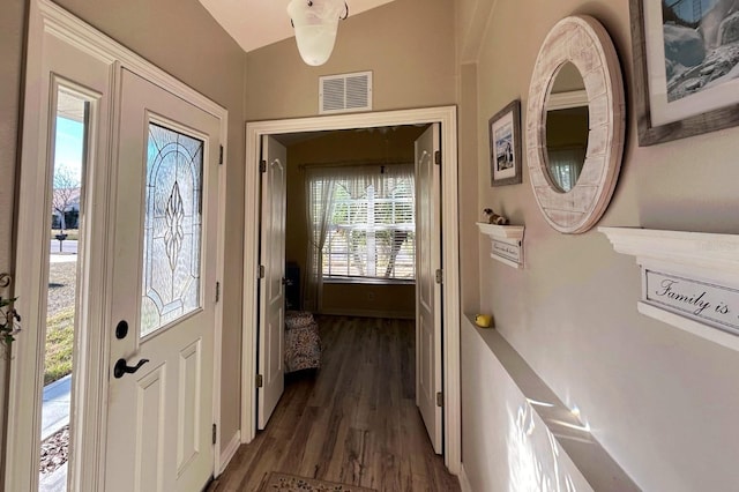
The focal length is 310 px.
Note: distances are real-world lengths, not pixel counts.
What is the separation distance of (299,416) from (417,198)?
1.94 meters

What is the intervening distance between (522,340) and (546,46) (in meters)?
0.98

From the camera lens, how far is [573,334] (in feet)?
2.72

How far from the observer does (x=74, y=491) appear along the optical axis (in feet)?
3.46

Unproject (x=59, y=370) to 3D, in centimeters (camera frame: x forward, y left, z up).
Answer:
(103, 104, -42)

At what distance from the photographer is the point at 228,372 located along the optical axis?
198cm

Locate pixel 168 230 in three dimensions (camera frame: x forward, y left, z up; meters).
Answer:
(1.47, 0.96, 0.07)

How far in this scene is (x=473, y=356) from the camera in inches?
62.9

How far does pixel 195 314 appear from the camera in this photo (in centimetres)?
167

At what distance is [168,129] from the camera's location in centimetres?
146

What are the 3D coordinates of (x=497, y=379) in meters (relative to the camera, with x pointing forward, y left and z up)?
(1.23, -0.51, -0.53)

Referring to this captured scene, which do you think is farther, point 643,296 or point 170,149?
point 170,149

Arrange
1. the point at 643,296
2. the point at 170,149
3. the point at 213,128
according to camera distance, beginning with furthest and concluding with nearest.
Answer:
the point at 213,128 > the point at 170,149 > the point at 643,296

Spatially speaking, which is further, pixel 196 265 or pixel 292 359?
pixel 292 359

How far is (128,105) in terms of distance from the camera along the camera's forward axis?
123cm

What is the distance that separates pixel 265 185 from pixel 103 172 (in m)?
1.07

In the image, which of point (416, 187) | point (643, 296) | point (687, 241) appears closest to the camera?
point (687, 241)

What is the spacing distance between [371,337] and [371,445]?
6.75 ft

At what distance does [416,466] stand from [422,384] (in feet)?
1.77

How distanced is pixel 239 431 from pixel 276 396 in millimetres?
412

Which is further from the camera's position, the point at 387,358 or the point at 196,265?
the point at 387,358

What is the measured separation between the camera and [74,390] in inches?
42.1

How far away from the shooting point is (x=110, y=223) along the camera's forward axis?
116 cm
